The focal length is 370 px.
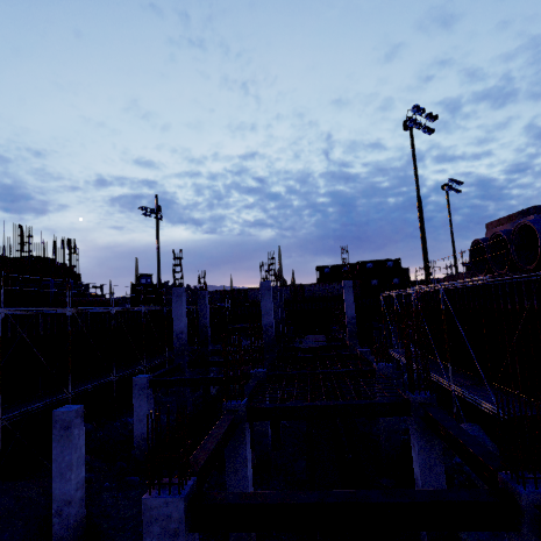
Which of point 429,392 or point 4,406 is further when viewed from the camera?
point 4,406

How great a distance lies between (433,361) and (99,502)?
1688 cm

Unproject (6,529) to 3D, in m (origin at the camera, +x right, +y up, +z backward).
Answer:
(-8.00, -7.86, -11.18)

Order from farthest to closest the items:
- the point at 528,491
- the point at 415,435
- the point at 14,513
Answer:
the point at 14,513 → the point at 415,435 → the point at 528,491

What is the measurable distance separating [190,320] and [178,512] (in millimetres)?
36244

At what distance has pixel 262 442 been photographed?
1482cm

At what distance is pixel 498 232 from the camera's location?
14.4 meters

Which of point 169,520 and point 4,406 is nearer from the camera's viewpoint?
point 169,520

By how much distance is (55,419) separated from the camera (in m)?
10.6

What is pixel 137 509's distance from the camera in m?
12.5

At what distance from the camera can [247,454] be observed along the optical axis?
10000 mm

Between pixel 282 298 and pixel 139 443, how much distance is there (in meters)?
17.0

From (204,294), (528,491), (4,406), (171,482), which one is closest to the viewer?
(528,491)

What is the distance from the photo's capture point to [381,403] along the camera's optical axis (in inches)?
390

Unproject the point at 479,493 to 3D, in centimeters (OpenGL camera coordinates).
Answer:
(282, -302, -509)

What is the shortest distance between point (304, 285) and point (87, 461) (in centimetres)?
3882

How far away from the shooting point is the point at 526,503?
475 cm

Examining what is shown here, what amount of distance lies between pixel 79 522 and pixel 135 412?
5.03 metres

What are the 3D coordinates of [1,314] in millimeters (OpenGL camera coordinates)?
(-9899, -1643, -13540)

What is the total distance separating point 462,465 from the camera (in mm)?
12566

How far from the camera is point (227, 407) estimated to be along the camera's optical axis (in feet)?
33.3

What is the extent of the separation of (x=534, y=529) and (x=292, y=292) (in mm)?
47587
